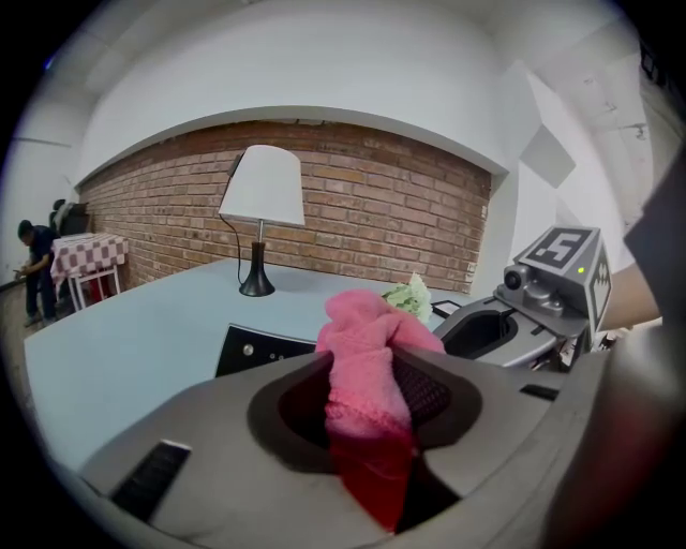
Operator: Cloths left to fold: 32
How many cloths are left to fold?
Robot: There are 32 cloths left to fold.
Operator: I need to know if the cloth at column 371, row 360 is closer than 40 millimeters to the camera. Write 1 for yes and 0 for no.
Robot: 0
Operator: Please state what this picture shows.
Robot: The picture shows a gripper holding a pink cloth above a light-coloured table, with a lamp and a brick wall behind it.
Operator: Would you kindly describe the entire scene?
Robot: A gripper in the foreground holds a pink, fuzzy cloth over a pale table on which a lamp with a white shade stands. A second gripper bearing black-and-white markers is visible on the right, near some pale green and white foliage or flowers. Behind the table is a brick wall beneath a white upper wall, and on the left a person in dark clothing stands near a table with a checked covering.
